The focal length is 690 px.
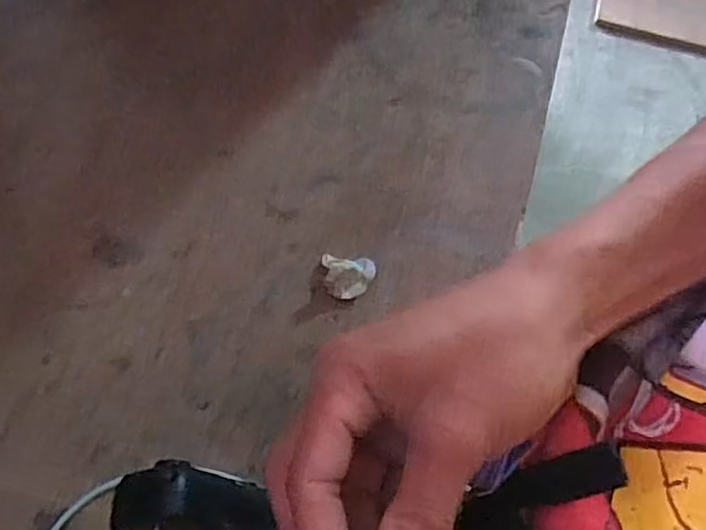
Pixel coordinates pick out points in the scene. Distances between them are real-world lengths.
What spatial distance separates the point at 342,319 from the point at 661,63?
4.526ft

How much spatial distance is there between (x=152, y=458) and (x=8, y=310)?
5.72 inches

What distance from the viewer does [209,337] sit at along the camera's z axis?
47.8 cm

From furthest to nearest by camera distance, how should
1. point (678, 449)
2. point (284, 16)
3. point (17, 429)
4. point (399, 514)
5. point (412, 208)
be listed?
1. point (284, 16)
2. point (412, 208)
3. point (17, 429)
4. point (678, 449)
5. point (399, 514)

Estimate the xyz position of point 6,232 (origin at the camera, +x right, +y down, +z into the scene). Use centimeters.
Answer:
(-25.1, -2.3, 49.7)

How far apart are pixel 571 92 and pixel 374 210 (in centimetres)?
117.7

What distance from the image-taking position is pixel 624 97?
1.548m

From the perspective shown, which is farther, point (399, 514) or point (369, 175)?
point (369, 175)

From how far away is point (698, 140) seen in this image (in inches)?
11.57

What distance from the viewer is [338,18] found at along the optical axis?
567 mm

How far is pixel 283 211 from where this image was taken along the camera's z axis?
0.509m

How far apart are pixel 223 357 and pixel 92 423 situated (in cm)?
9.7

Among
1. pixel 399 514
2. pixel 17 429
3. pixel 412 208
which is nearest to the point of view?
pixel 399 514

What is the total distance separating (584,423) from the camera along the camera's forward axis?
27.2cm

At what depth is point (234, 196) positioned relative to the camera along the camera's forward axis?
1.673 feet

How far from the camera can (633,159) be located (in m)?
1.508

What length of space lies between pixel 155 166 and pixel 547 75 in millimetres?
318

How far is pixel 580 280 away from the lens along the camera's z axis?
0.257 metres

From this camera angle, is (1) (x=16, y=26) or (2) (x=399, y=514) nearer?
(2) (x=399, y=514)

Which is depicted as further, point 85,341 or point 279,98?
point 279,98

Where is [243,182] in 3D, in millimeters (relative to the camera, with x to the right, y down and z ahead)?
(-82, -62, 514)

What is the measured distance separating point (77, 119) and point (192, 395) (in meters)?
0.236

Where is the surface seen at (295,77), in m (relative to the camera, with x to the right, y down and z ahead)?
(-0.045, -0.148, 0.545)
